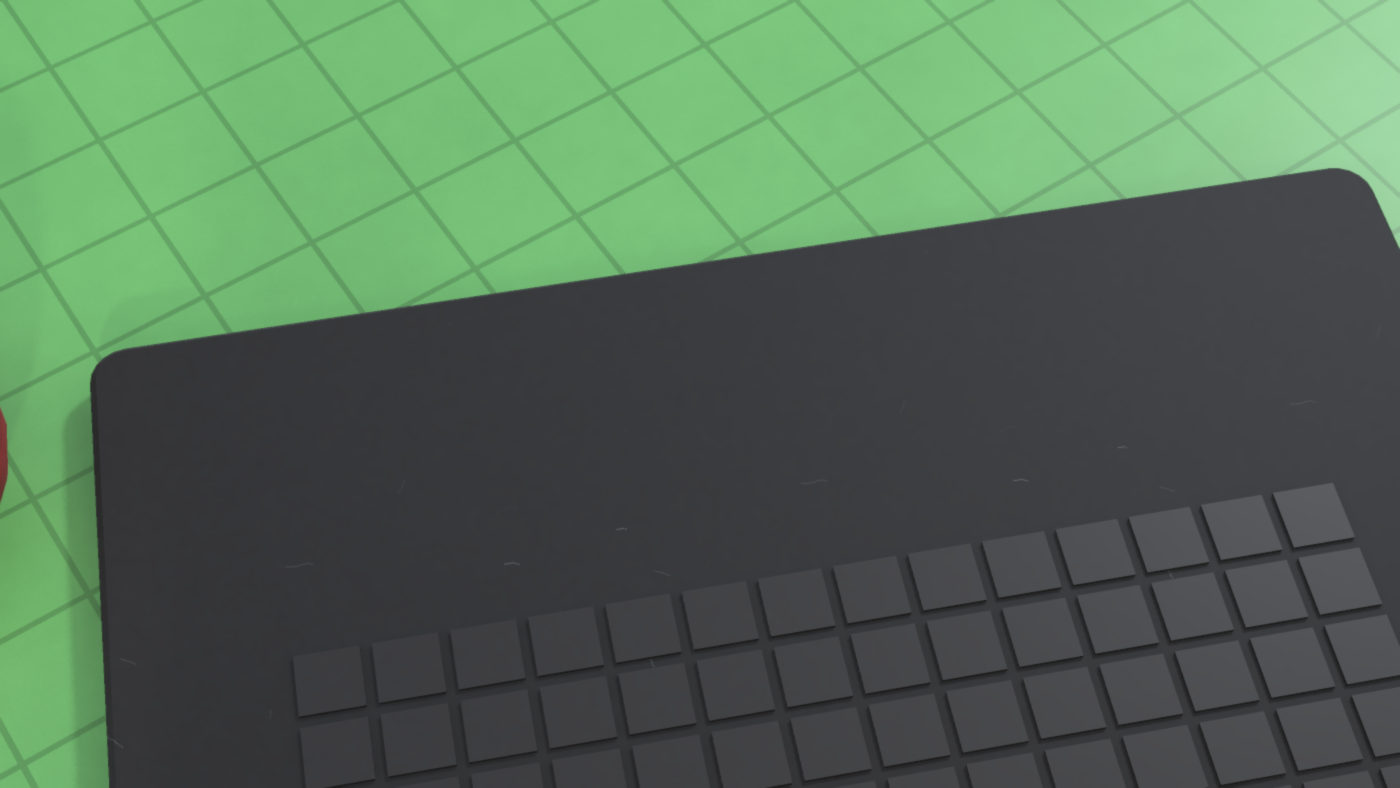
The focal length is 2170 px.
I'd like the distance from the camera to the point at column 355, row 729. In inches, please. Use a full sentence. The point at column 355, row 729 has a depth from the camera of 20.1 inches.
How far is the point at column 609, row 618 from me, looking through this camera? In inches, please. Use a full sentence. In camera coordinates, the point at column 609, row 618 has a depth of 20.8 inches.
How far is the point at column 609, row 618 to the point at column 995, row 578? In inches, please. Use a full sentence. The point at column 609, row 618 and the point at column 995, row 578 sit about 3.8 inches from each other.
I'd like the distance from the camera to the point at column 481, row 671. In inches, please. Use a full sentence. In camera coordinates, the point at column 481, row 671 has a depth of 20.5 inches.
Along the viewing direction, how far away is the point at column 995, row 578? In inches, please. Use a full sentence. The picture puts the point at column 995, row 578 at a depth of 21.0 inches.
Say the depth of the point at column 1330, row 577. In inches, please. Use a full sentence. Looking through the camera, the point at column 1330, row 577 is about 21.1 inches away.
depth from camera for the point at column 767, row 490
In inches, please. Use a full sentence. The camera sees the point at column 767, row 490 at a depth of 21.6 inches.
